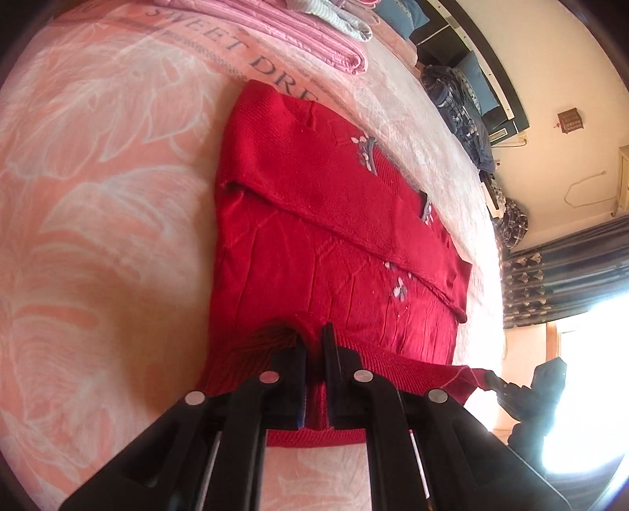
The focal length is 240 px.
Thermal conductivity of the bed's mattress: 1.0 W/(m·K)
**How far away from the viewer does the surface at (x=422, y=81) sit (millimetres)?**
840 millimetres.

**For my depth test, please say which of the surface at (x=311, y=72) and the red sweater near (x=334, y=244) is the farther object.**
The surface at (x=311, y=72).

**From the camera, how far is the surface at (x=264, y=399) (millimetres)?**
68 millimetres.

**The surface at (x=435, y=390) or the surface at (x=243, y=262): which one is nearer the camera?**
The surface at (x=435, y=390).

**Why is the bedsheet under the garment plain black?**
It isn't; it's pink and white with a leafy pattern

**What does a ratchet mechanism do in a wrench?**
Lets it turn the fastener in only one direction

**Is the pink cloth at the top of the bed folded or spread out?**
Folded

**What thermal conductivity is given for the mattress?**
1.0 W/(m·K)

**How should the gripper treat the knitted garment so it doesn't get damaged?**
Grip gently, avoid snagging the knit

